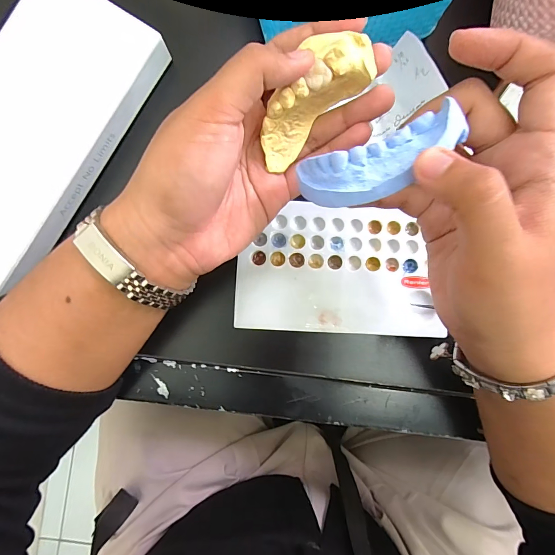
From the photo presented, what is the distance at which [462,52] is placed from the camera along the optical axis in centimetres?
13.5

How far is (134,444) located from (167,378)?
17.9cm

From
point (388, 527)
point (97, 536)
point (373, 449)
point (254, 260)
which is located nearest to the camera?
point (254, 260)

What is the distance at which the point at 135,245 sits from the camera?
0.504 feet

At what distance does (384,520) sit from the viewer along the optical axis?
0.35 metres

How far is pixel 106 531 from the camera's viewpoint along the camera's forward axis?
31.5cm

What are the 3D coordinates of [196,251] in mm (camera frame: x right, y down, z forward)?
(-40, -13, 164)

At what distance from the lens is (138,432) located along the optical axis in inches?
14.36

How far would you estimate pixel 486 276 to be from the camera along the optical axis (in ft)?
0.41

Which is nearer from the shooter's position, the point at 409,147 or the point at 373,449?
the point at 409,147

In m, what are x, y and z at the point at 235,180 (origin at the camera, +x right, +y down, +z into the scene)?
(-0.022, -0.051, 0.175)

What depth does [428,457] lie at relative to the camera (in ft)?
1.27

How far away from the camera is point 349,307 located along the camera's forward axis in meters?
0.24

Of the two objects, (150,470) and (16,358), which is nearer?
(16,358)

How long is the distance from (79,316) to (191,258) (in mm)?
62

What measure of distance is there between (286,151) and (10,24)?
8.32 inches

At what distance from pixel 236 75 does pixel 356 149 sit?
58 millimetres

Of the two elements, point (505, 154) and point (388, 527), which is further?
point (388, 527)

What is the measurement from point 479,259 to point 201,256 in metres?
0.12

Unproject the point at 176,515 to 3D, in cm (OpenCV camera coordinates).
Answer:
(-10.3, 24.2, 33.8)

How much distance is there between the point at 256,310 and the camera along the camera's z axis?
24.0cm

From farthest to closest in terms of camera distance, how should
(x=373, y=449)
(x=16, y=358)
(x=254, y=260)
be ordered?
(x=373, y=449) → (x=254, y=260) → (x=16, y=358)

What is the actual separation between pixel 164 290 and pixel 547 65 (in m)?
0.19
